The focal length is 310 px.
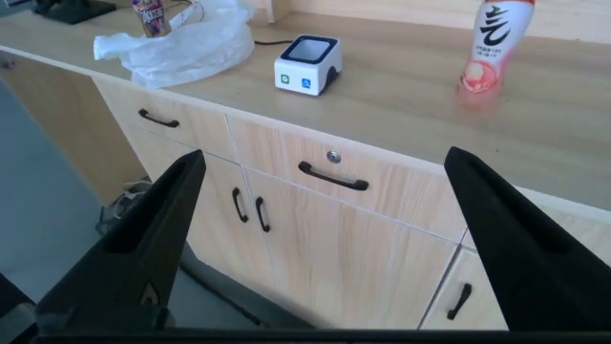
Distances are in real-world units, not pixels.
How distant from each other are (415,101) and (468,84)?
0.281ft

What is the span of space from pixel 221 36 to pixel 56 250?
156.2 centimetres

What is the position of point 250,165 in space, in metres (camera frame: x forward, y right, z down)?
(0.667, -0.113, -0.016)

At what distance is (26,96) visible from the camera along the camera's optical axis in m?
1.290

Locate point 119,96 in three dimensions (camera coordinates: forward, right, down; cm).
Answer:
(78.0, -46.3, -19.3)

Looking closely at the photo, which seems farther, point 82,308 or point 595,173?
point 595,173

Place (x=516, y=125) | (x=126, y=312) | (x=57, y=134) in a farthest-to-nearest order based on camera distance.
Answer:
(x=57, y=134)
(x=516, y=125)
(x=126, y=312)

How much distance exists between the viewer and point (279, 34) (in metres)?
0.809

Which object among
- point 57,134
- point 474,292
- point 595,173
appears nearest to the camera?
point 595,173

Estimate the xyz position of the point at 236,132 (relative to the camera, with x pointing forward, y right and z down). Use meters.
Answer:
(0.612, -0.132, -0.080)

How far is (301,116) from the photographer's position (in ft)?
1.754

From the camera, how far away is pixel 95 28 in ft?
3.332

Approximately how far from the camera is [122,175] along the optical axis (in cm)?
177.5

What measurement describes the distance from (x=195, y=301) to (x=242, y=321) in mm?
245

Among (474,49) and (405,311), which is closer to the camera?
(474,49)

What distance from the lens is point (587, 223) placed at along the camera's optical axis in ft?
1.245

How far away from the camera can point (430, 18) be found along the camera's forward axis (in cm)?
75.6

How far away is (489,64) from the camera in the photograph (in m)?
0.449

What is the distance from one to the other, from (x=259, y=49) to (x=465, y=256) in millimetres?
626

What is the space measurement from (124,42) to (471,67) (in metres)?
0.624

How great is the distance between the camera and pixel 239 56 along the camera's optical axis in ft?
2.241

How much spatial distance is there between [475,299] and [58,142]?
174.8 cm

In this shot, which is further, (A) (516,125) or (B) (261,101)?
(B) (261,101)
